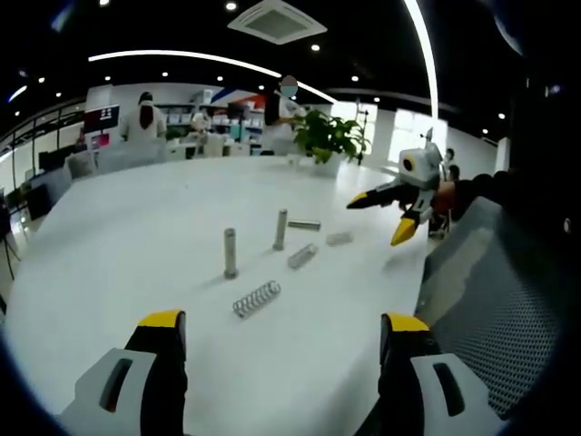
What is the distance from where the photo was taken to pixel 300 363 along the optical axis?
0.124m

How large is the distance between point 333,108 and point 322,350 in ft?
19.479

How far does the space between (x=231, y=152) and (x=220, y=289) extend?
317.3cm

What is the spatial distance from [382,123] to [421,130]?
42.30 inches

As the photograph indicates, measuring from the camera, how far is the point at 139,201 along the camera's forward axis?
0.371 meters

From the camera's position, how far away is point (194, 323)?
141 millimetres

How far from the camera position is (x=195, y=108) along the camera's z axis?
3.531 meters

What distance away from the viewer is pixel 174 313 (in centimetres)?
8.3

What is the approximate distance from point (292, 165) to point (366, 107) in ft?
15.614

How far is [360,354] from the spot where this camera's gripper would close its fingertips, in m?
0.084

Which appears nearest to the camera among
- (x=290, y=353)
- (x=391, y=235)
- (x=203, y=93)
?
(x=290, y=353)

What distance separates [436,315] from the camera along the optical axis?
0.603 feet

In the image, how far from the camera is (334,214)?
0.436m

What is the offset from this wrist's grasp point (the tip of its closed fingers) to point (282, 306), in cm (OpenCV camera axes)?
(-0.9, 2.4, 6.5)

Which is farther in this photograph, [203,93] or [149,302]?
[203,93]

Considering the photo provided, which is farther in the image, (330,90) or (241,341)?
(330,90)

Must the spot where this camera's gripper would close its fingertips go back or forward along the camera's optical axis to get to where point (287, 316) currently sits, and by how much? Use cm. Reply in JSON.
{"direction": "forward", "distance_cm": 5.4}

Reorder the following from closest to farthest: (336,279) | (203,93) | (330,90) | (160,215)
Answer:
(336,279) < (160,215) < (203,93) < (330,90)

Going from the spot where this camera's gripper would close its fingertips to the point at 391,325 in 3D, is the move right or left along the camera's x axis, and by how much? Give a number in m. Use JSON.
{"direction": "right", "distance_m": 0.051}

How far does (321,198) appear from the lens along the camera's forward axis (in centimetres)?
55.1

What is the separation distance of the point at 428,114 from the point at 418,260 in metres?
5.073

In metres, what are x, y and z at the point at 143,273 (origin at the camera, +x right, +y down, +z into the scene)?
(-0.174, 0.060, 0.178)

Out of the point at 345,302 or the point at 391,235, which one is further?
the point at 391,235

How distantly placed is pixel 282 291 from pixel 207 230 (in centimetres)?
17.3

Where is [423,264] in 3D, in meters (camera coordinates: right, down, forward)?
(0.243, 0.073, 0.279)

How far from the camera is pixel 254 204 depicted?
43.4cm

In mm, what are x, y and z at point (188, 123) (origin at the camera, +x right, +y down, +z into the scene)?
(-2347, -2374, 3612)
